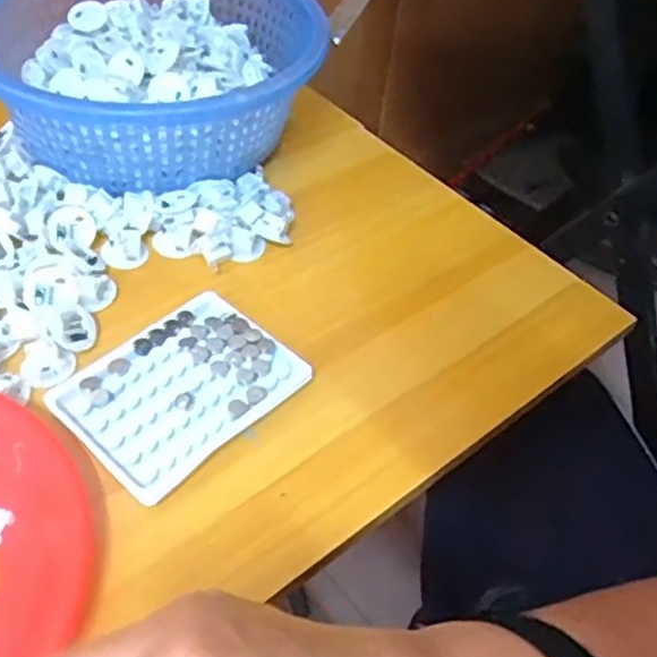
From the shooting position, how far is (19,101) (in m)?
0.482

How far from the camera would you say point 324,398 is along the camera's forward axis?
0.458 meters

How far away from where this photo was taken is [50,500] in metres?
0.391

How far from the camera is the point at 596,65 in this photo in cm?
67.2

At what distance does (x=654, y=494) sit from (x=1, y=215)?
492 mm

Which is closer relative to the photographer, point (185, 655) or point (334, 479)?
point (185, 655)

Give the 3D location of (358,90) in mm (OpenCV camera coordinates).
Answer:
(45, -360, 1106)

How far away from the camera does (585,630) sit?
277mm

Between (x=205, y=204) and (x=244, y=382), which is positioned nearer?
(x=244, y=382)

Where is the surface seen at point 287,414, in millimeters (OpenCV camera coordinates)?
(-25, 51, 447)

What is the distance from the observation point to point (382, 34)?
41.10 inches

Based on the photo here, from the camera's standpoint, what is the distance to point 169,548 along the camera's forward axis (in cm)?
37.8

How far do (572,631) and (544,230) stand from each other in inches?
44.76

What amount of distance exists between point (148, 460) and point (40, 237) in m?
0.201

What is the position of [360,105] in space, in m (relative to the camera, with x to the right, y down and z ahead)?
(0.049, -0.341, 1.123)

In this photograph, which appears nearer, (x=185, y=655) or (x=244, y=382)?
(x=185, y=655)

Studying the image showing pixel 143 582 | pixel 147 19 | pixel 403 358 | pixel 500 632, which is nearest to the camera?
pixel 500 632

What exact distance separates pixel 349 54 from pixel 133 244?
0.666m

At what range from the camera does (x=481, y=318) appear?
1.663 ft

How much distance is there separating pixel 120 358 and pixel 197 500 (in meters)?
0.108

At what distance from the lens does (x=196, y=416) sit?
17.04 inches

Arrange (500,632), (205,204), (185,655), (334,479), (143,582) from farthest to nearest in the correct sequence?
(205,204) → (334,479) → (143,582) → (500,632) → (185,655)

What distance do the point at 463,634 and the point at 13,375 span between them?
1.002 feet
